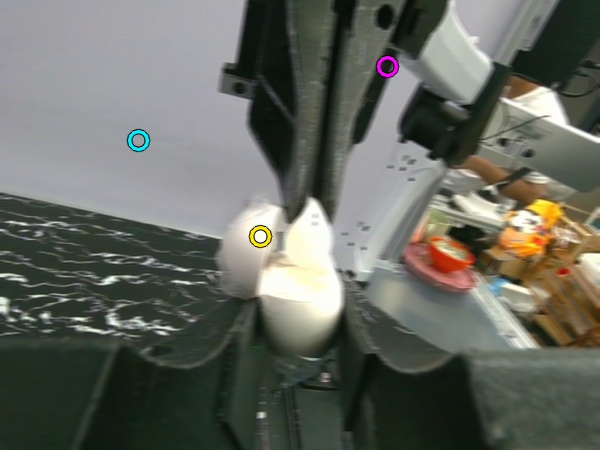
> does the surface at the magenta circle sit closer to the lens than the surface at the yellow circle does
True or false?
false
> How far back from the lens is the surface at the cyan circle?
It's about 72.9 centimetres away.
